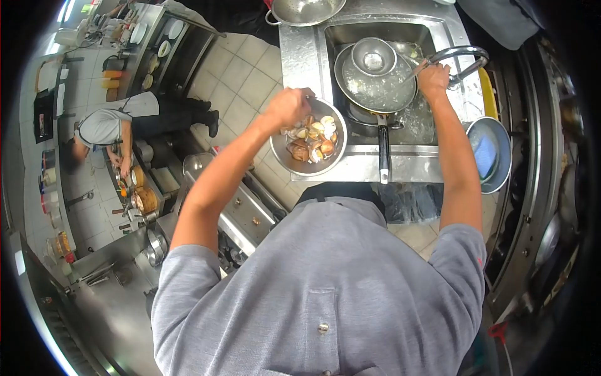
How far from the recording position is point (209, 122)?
1.724 meters

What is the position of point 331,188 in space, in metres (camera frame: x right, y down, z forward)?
(0.216, 0.007, 1.176)

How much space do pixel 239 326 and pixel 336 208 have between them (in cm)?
35.7

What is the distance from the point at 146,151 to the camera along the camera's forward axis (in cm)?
145.3

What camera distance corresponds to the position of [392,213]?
88.2cm

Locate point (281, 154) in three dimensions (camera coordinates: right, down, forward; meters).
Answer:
(-0.045, -0.098, 0.568)

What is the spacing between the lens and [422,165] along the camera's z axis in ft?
1.545

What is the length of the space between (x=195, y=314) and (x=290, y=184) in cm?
147.3

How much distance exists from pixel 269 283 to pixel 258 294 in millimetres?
26

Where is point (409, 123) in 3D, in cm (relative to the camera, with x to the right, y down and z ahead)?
(41.1, -23.1, 58.8)

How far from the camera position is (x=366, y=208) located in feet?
1.824

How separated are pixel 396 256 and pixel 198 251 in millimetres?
324

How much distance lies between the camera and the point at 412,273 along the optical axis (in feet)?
0.769

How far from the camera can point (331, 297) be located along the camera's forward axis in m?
0.210

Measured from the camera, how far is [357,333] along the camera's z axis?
16.0cm

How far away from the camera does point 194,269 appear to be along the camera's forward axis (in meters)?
0.219

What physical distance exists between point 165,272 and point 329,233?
11.95 inches
